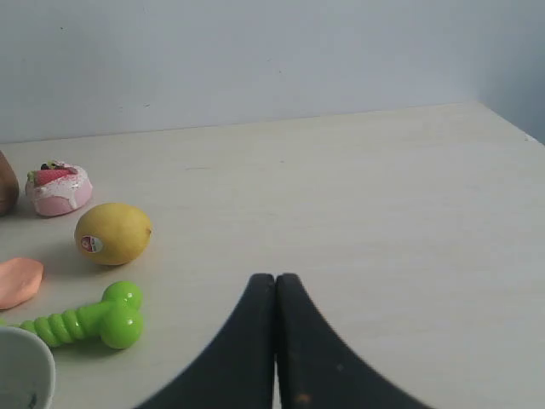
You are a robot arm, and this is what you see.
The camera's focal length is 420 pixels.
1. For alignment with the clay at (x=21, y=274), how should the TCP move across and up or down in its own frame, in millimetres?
Left: 232 millimetres / down: 140 millimetres
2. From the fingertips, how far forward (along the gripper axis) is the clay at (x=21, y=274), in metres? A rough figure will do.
Approx. 0.24 metres
